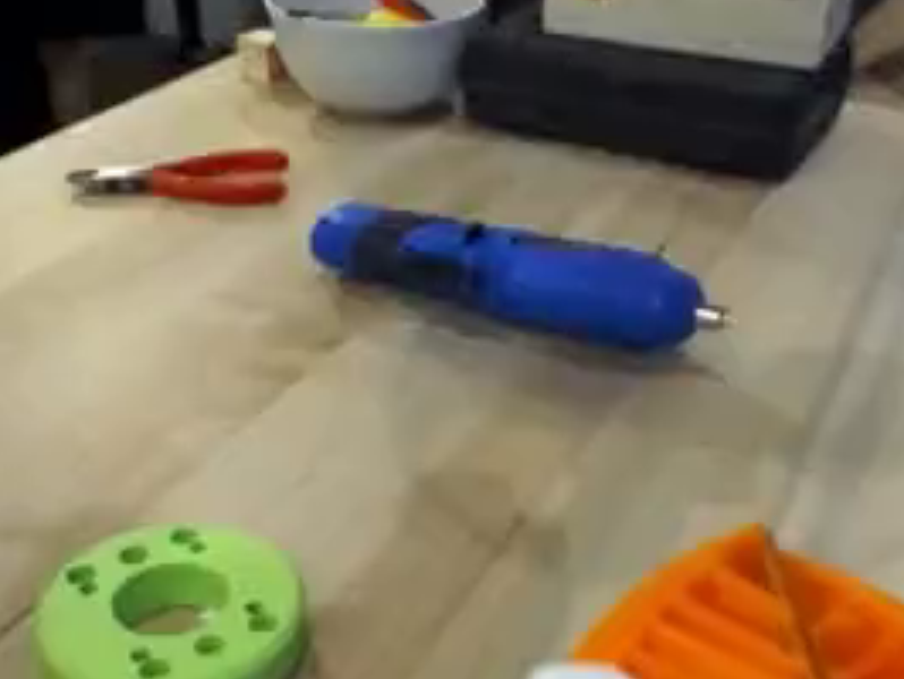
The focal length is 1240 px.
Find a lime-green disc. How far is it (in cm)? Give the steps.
Pixel: (175, 606)
Edge pixels: (35, 629), (304, 629)
Size in the image = 304 − 35 = 269 px
Physical size ≈ 8.6 cm
Depth = focal length × physical size / size in the image = 1240 × 8.6 / 269 = 39.6 cm
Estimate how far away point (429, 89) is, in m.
0.854
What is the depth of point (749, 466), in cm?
52.3
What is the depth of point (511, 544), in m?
0.475
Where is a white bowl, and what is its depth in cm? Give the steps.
Pixel: (368, 69)
Edge pixels: (276, 42), (463, 42)
Size in the image = 463 − 276 = 187 px
Physical size ≈ 12.6 cm
Depth = focal length × physical size / size in the image = 1240 × 12.6 / 187 = 83.6 cm
